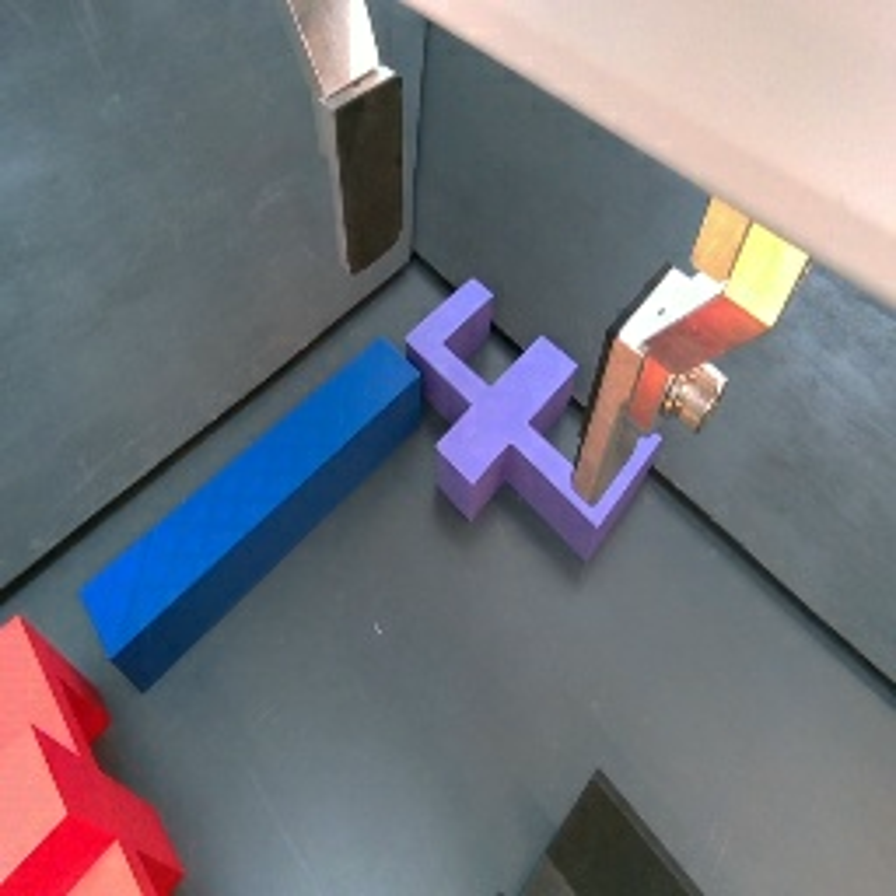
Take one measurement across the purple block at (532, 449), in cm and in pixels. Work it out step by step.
Actual size ~ 15.5 cm
Edges: (407, 338), (611, 519)
Apparent size = sqrt((611 - 407)**2 + (519 - 338)**2) = 273 px
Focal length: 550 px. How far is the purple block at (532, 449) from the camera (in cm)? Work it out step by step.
Depth = focal length * actual size / apparent size = 550 * 15.5 / 273 = 31.2 cm
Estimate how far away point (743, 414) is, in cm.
30.4
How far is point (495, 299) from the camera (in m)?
0.398
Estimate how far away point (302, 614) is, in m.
0.307
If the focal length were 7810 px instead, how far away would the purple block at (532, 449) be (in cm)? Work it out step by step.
Depth = focal length * actual size / apparent size = 7810 * 15.5 / 273 = 443.4 cm
